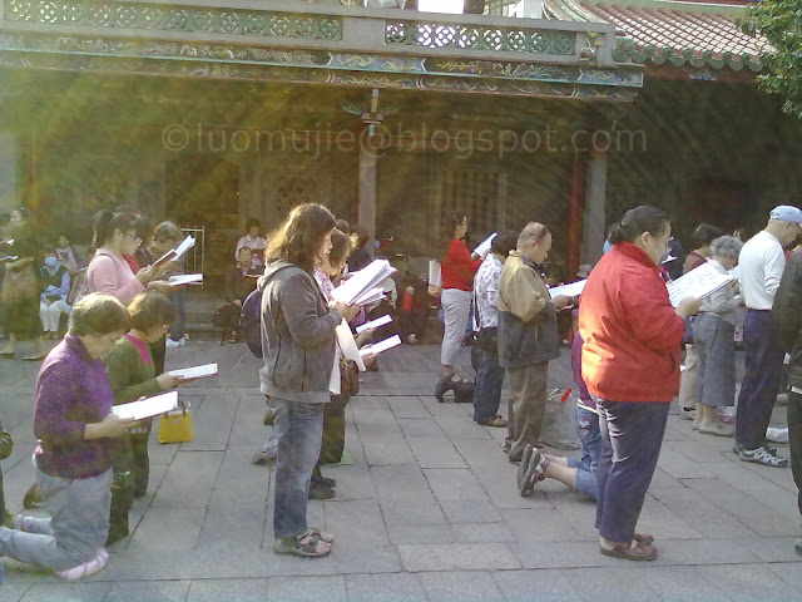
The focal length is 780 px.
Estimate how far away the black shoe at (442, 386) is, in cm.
741.8
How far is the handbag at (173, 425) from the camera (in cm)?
575.0
